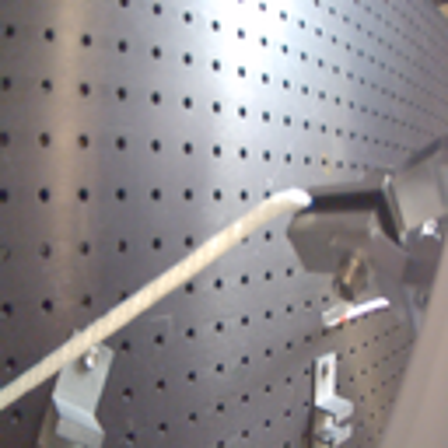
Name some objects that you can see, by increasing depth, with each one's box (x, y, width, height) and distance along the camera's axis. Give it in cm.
- metal bracket: [38, 343, 78, 105], 17.9 cm
- metal bracket: [312, 354, 42, 94], 32.1 cm

